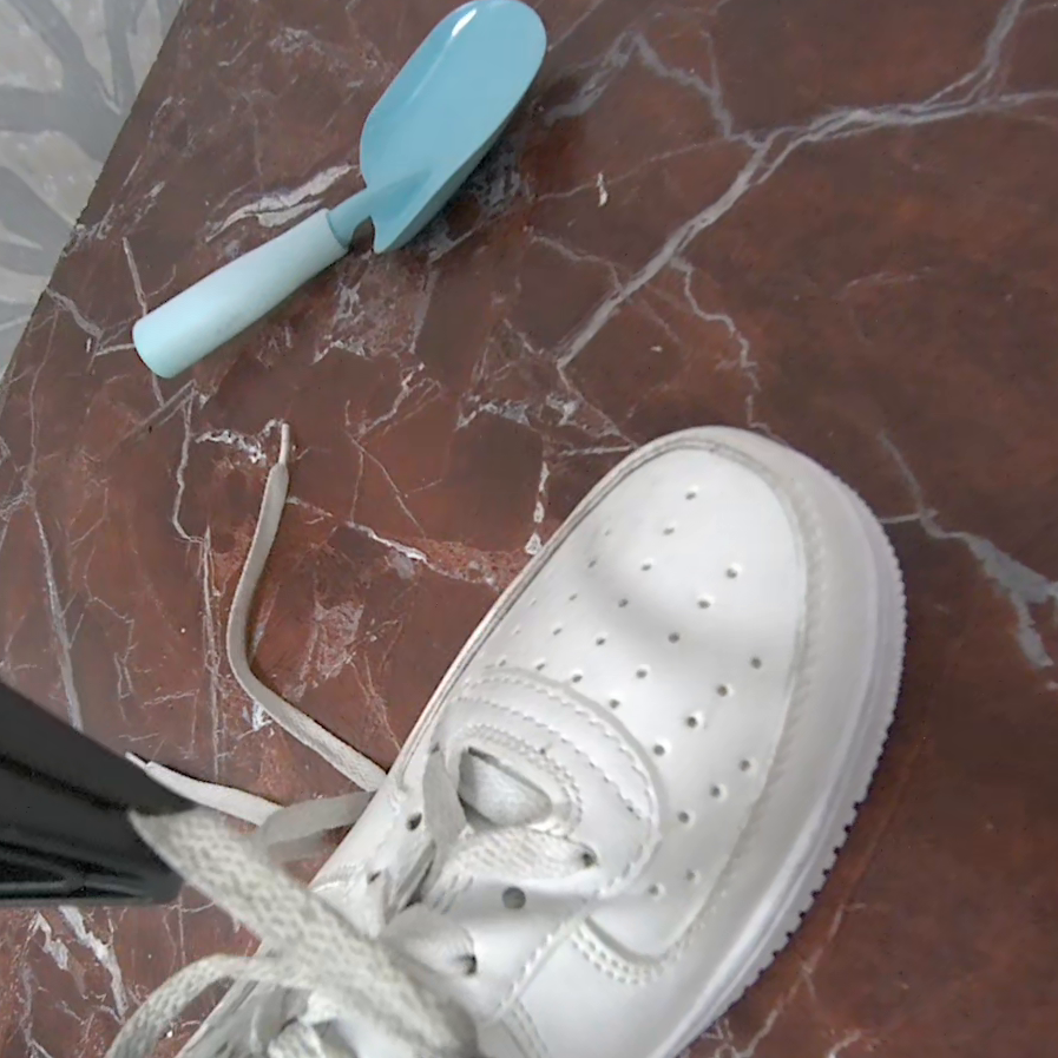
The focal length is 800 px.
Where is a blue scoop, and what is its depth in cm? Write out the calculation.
Position in the image: (439, 117)
Edges: (182, 371), (538, 18)
Size in pixels = √((538 − 182)² + (371 − 18)²) = 501 px
Physical size ≈ 19.1 cm
Depth = focal length × physical size ÷ size in pixels = 800 × 19.1 ÷ 501 = 30.5 cm
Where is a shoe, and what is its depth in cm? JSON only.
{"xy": [572, 874], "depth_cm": 13.1}
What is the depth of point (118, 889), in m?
0.115
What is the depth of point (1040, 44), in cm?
18.7
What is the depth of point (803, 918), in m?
0.172
